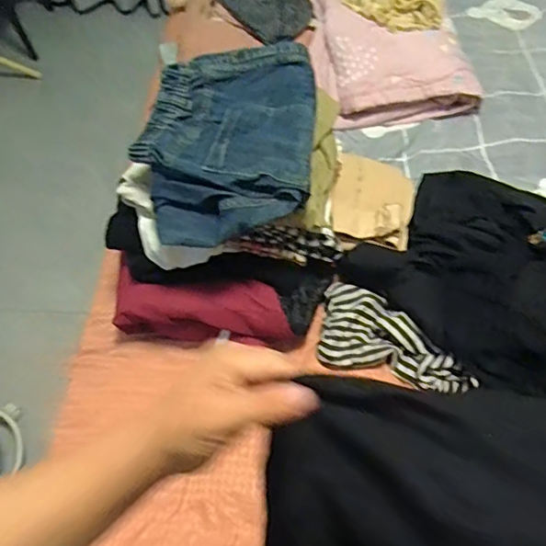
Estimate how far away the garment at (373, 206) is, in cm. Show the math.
Endpoints: (374, 159), (359, 239)
Actual size ≈ 14.3 cm
Apparent size = √((374 − 359)² + (239 − 159)²) = 81 px
Focal length ≈ 520 px
Distance from the camera = focal length × actual size / apparent size = 520 × 14.3 / 81 = 91.8 cm
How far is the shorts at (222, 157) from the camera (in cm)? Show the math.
Endpoints: (219, 53), (219, 245)
Actual size ≈ 28.2 cm
Apparent size = 245 − 53 = 192 px
Distance from the camera = focal length × actual size / apparent size = 520 × 28.2 / 192 = 76.4 cm
